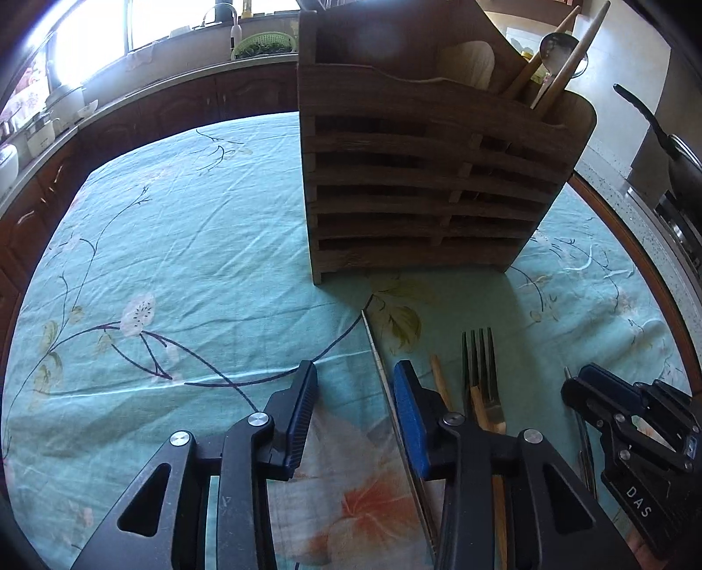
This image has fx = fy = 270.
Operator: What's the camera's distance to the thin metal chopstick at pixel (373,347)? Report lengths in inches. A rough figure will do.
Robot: The camera is 5 inches from the thin metal chopstick at pixel (373,347).
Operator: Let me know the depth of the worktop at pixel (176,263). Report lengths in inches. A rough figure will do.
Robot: The depth is 5 inches.
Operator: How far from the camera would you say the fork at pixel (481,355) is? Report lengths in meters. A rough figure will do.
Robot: Approximately 0.12 meters.
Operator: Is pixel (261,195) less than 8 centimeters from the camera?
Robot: No
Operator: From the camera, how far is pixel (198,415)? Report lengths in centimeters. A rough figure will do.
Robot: Pixel (198,415) sits about 9 centimeters away.
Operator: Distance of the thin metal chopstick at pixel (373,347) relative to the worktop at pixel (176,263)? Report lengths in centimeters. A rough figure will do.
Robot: It comes to 12 centimeters.
